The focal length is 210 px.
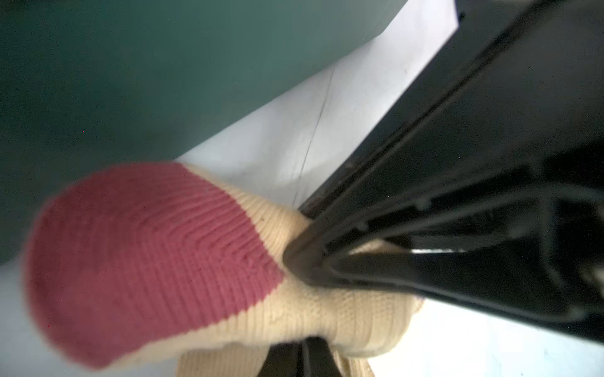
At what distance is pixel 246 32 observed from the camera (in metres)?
0.064

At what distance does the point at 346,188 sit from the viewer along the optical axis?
0.206 ft

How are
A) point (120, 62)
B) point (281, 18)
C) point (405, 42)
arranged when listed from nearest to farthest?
point (120, 62)
point (281, 18)
point (405, 42)

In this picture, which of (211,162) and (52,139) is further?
(211,162)

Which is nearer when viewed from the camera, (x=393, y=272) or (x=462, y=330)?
(x=393, y=272)

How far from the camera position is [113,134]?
0.061 m

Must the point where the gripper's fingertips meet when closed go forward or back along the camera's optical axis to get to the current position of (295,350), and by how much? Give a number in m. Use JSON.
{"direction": "back", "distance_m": 0.030}

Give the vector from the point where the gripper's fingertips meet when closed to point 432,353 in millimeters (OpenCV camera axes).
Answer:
(74, 36, 22)

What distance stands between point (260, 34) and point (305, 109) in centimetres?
6.8

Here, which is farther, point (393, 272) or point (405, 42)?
point (405, 42)

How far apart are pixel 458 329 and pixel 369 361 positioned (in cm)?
6.4

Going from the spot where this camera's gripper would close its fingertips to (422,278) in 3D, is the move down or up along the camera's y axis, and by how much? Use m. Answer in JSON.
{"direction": "up", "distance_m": 0.027}

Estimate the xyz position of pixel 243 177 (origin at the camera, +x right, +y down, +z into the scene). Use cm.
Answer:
(-2.9, -0.3, 10.9)

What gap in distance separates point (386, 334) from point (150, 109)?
0.316ft

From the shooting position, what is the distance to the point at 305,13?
77mm

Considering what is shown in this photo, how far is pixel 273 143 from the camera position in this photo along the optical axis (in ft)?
0.394

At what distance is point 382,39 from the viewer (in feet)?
0.600

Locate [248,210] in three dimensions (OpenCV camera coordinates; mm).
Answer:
(-15, 7, 62)

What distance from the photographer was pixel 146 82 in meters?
0.054

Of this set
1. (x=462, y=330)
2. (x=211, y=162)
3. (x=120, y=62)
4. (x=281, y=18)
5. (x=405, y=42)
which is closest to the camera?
(x=120, y=62)

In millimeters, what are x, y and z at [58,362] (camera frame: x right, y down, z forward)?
(-82, 57, 72)

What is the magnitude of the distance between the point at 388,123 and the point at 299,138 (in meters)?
0.075

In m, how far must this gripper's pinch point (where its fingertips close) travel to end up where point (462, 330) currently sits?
0.109

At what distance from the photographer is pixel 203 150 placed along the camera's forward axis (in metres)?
0.106

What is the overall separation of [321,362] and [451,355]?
0.359 feet

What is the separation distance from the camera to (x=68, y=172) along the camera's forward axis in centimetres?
6.1

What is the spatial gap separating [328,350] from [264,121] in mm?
104
